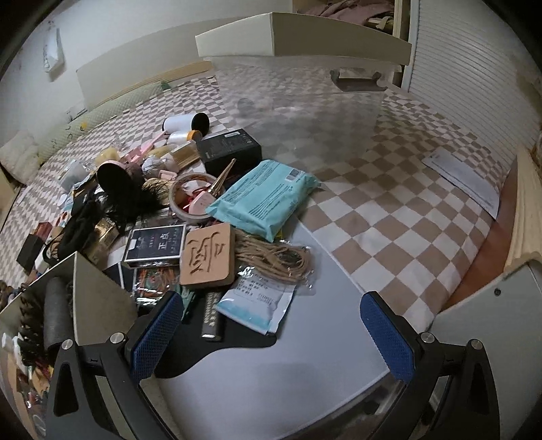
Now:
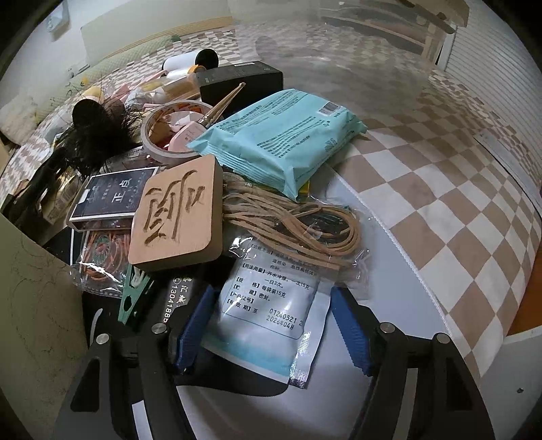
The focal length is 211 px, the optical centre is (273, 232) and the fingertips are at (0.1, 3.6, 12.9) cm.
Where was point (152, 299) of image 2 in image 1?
[195, 304]
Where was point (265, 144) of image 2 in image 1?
[253, 210]
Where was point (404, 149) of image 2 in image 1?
[350, 192]
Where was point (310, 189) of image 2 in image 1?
[282, 233]
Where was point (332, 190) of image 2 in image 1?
[296, 232]
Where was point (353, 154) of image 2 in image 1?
[311, 204]
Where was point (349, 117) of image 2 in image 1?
[306, 179]
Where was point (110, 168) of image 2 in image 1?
[146, 223]
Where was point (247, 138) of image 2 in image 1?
[242, 207]
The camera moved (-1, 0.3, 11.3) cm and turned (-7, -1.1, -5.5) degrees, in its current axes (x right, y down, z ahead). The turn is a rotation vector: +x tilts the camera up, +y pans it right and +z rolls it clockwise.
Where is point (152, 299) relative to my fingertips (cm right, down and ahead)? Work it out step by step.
Match in image 1: (195, 304)
Lens distortion: too large to triangulate
Estimated depth ≈ 11.7 cm
Right of the camera ≈ -7.9 cm
Down from the camera ≈ 4.4 cm
From the fingertips = (right, down, depth) - fingertips = (-7.9, 4.4, 11.7) - (0.1, 3.6, 12.9) = (-8.0, 0.8, -1.2) cm
Between the fingers? no
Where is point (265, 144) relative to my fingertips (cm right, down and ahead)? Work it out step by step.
Match in image 1: (253, 210)
Lens distortion: too large to triangulate
Estimated depth ≈ 14.9 cm
Right of the camera ≈ -0.6 cm
Down from the camera ≈ -6.7 cm
From the fingertips = (right, down, depth) - fingertips = (-0.6, -6.7, 14.9) - (0.1, 3.6, 12.9) = (-0.7, -10.3, 2.0) cm
Between the fingers? no
